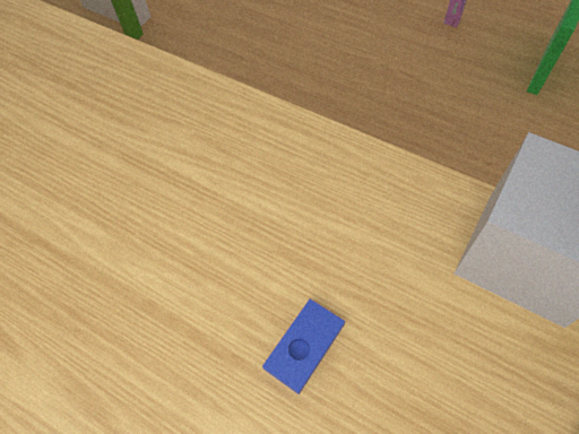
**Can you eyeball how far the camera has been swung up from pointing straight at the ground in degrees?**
About 30 deg

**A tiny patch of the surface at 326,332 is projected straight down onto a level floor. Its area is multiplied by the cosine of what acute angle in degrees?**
About 0 deg

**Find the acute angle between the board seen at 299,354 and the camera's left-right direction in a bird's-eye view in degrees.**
About 55 deg

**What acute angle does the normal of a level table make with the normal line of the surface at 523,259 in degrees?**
About 90 deg

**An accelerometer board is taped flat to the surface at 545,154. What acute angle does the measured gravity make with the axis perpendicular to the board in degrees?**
About 0 deg

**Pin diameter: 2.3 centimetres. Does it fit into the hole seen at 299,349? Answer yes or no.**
No

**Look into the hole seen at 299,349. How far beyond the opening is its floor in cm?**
About 0.8 centimetres

